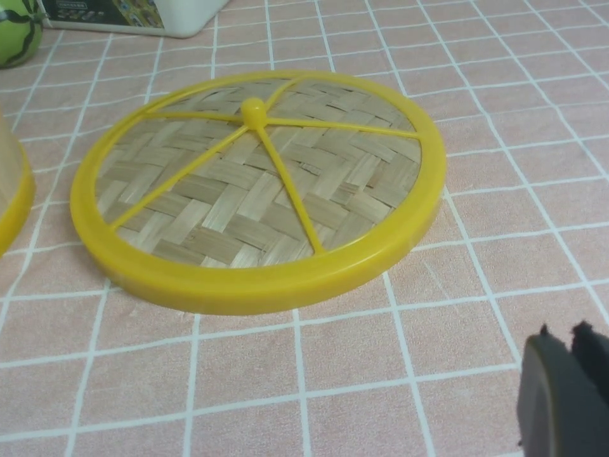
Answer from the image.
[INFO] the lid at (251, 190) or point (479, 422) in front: point (479, 422)
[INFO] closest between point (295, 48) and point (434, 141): point (434, 141)
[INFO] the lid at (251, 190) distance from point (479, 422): 172 mm
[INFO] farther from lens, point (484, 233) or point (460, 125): point (460, 125)
